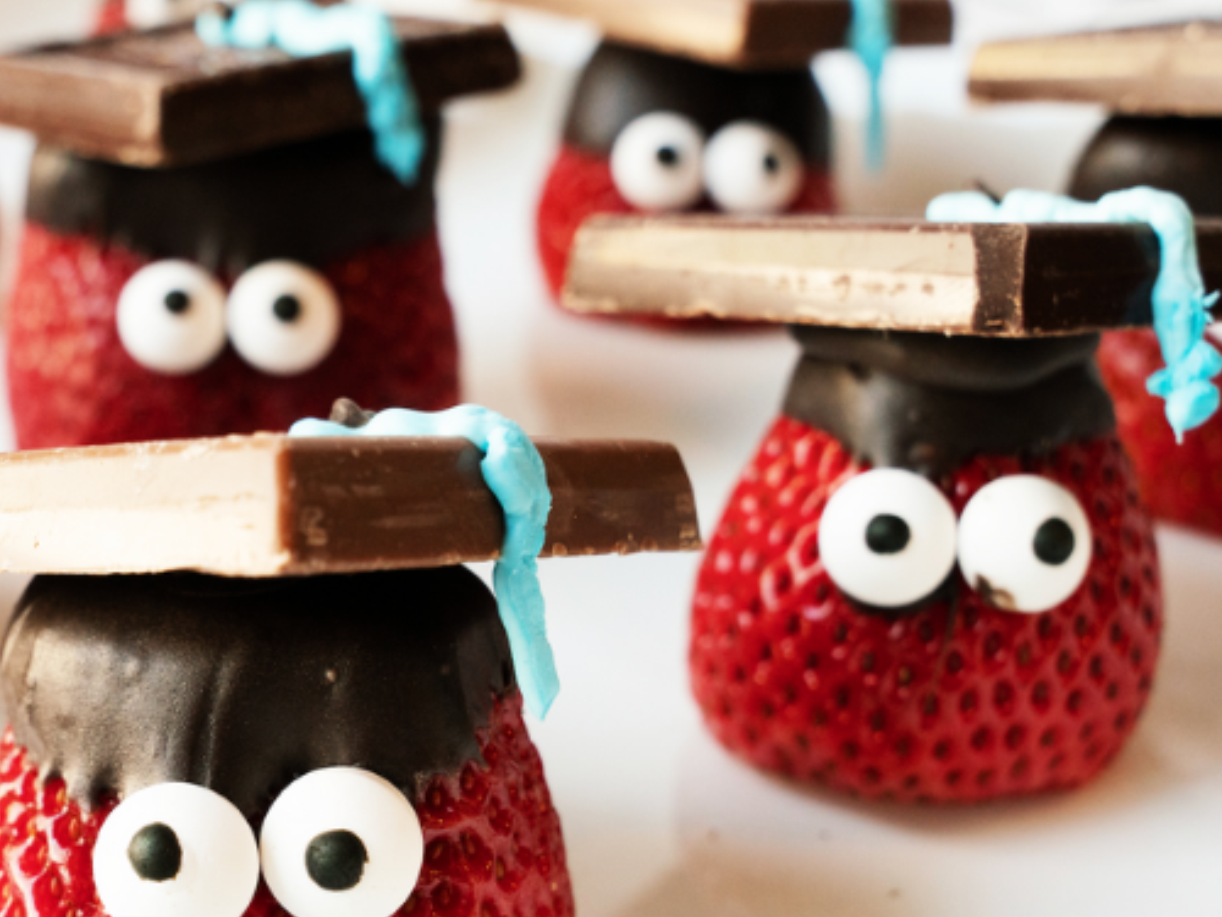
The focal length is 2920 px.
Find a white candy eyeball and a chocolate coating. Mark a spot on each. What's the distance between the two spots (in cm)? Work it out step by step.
White candy eyeball: at (174, 864), depth ≈ 17.1 cm
Chocolate coating: at (255, 681), depth ≈ 17.4 cm
Offset in the image plane ≈ 1.2 cm
Depth offset = 17.4 - 17.1 = 0.3 cm
Distance = sqrt(offset in the image plane^2 + depth offset^2) = sqrt(1.2^2 + 0.3^2) = 1.2 cm
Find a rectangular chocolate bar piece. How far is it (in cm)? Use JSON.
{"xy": [233, 504], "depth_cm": 16.2}
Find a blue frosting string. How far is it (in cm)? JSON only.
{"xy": [516, 524], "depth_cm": 17.0}
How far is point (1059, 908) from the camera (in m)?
0.211
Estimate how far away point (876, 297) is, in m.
0.202
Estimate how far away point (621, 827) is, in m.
0.221
